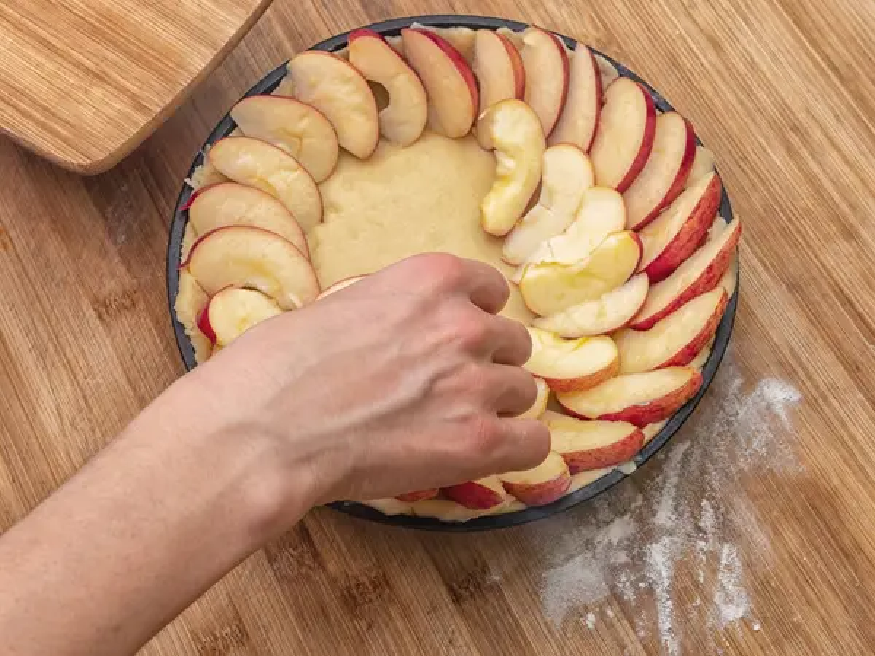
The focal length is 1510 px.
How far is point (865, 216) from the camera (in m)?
0.79
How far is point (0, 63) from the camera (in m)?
0.73
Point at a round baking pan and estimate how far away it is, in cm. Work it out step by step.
Position in the image: (495, 518)
Edges: (258, 85), (639, 465)
Span in pixels = √((639 − 258)² + (465 − 85)²) = 538 px
Physical span ≈ 25.1 cm
Depth = focal length × physical span / span in pixels = 1510 × 25.1 / 538 = 70.4 cm
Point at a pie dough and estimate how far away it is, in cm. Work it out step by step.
Position in the image: (403, 229)
Edges: (232, 133), (661, 426)
Span in pixels = √((661 − 232)² + (426 − 133)²) = 520 px
Physical span ≈ 25.8 cm
Depth = focal length × physical span / span in pixels = 1510 × 25.8 / 520 = 74.9 cm
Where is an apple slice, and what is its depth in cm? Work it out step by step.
Position in the image: (635, 397)
Edges: (563, 407), (700, 385)
Span in pixels = √((700 − 563)² + (407 − 385)²) = 139 px
Physical span ≈ 6.4 cm
Depth = focal length × physical span / span in pixels = 1510 × 6.4 / 139 = 69.5 cm
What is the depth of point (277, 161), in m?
0.73
